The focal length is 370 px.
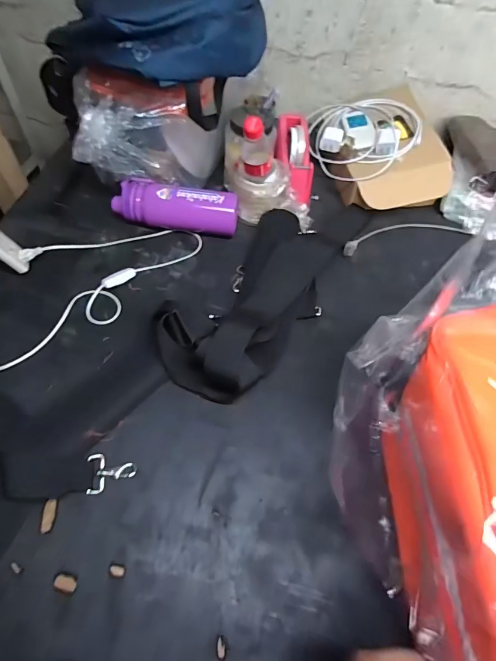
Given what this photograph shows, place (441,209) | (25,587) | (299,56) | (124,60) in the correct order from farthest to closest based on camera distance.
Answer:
(299,56) > (441,209) > (124,60) > (25,587)

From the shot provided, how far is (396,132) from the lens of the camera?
0.739 meters

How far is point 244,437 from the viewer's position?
1.745 feet

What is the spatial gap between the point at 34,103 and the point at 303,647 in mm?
1474

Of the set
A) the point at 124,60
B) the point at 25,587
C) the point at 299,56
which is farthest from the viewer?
the point at 299,56

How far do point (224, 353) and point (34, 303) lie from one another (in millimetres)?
365

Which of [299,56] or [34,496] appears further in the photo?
[299,56]

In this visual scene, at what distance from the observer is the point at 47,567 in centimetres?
43.1

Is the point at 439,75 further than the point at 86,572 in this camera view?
Yes

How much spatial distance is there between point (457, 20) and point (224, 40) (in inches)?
23.48

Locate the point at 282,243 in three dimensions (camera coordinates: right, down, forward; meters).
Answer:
(0.066, -0.166, 0.710)

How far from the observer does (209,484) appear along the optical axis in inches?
19.55

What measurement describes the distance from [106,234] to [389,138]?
60.6cm

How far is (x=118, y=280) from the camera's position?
2.135 ft

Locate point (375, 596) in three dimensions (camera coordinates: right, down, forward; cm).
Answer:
(13.8, 28.9, 40.4)

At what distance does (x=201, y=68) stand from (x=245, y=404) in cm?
50.0

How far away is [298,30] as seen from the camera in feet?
2.830

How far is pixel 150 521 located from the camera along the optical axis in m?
0.468

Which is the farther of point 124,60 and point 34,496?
point 124,60

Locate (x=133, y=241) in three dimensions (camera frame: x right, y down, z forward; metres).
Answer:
(-0.218, -0.170, 0.711)

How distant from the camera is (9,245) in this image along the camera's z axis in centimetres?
61.6

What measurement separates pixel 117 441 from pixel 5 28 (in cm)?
117.1

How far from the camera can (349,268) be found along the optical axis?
71.1cm
